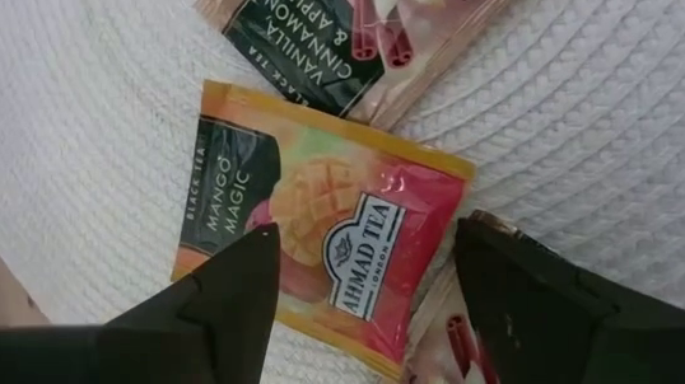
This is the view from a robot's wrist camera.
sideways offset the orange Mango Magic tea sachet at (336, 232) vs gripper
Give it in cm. 0.7 to the left
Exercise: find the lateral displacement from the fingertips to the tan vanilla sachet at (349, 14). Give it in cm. 0.4 to the left
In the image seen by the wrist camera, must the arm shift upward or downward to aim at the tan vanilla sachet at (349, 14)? up
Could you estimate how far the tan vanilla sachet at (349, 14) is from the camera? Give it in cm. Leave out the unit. 10.3
